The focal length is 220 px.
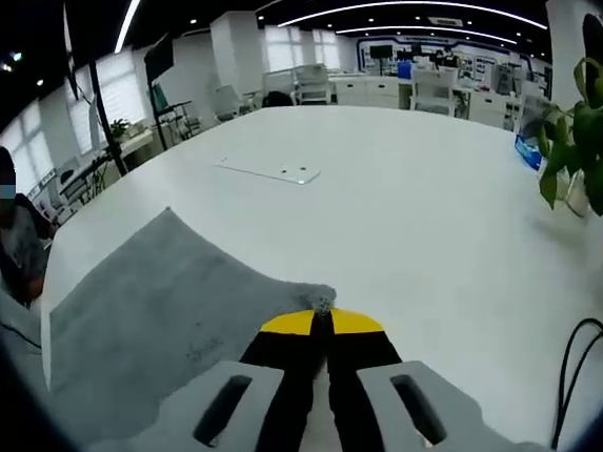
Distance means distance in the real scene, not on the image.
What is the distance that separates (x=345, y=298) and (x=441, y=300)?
86 millimetres

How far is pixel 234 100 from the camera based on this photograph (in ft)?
10.111

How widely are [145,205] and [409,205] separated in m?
0.509

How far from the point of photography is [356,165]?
0.373 m

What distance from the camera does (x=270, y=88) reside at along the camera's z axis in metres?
2.663

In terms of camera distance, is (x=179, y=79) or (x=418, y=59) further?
(x=179, y=79)

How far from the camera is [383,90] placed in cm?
207.8

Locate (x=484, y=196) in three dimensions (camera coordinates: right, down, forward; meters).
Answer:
(0.272, -0.040, 0.246)

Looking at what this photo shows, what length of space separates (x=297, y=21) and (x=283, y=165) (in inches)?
254.20

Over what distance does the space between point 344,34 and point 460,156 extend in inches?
300.26

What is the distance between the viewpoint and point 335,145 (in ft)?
1.521

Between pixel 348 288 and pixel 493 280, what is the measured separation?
0.485 feet

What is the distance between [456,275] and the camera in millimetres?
170

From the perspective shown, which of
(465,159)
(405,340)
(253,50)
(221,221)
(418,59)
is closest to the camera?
(405,340)

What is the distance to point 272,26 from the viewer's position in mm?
3757

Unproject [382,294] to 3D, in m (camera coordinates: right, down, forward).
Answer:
(0.069, 0.061, 0.178)

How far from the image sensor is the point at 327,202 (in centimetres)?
29.9

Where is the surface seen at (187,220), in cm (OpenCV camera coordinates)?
(-18.2, -0.7, 32.4)

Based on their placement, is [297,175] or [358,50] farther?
[358,50]

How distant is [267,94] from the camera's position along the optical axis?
8.076 ft

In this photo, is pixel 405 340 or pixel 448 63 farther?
pixel 448 63

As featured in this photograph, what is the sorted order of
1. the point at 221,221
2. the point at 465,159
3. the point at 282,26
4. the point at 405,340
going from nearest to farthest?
1. the point at 405,340
2. the point at 221,221
3. the point at 465,159
4. the point at 282,26

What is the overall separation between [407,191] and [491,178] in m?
0.186
